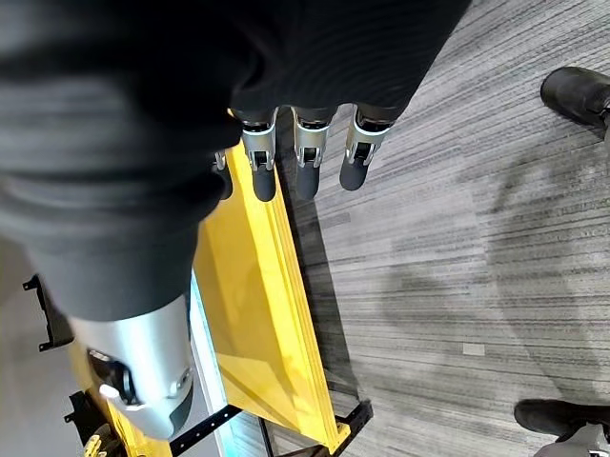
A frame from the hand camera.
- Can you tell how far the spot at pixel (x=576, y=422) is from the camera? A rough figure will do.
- 48 cm
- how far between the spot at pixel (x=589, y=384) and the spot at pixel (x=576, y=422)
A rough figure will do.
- 7 cm
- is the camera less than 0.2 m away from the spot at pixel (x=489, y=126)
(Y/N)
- N
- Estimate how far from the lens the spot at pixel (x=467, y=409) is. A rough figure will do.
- 61 cm
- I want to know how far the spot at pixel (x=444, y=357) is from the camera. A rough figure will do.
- 62 cm
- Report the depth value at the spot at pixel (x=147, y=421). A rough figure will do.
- 9 cm
